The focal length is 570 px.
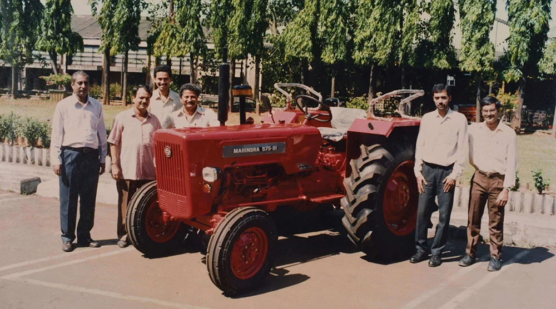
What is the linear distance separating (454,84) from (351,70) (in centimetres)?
485

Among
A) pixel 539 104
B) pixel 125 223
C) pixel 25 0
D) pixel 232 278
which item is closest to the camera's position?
pixel 232 278

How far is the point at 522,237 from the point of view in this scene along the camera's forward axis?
20.4 feet

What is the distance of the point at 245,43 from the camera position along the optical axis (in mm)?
20156

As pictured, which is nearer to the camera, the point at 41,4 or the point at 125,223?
the point at 125,223

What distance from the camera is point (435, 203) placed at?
564 cm

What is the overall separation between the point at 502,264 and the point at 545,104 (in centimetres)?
1654

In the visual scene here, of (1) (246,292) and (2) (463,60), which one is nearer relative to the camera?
(1) (246,292)

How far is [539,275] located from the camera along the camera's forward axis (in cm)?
527

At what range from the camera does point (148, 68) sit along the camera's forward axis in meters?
25.7

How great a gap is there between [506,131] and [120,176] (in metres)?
3.81

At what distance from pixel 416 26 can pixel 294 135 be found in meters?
14.1

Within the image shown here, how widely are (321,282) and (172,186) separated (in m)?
1.55

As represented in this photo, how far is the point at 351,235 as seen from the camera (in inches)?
214

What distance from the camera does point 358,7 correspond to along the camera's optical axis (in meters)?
18.7

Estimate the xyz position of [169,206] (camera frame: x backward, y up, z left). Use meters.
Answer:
(-4.98, -0.46, 0.95)

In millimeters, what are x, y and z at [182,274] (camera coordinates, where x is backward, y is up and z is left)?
(-5098, -1079, 859)

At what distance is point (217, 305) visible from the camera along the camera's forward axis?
4.40 metres

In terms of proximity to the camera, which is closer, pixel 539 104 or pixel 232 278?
pixel 232 278

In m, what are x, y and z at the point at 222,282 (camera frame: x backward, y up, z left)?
(-4.45, -1.00, 0.43)

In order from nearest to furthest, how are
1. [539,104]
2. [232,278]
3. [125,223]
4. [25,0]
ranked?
[232,278] < [125,223] < [25,0] < [539,104]

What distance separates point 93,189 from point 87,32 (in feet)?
71.1

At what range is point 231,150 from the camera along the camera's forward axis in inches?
192
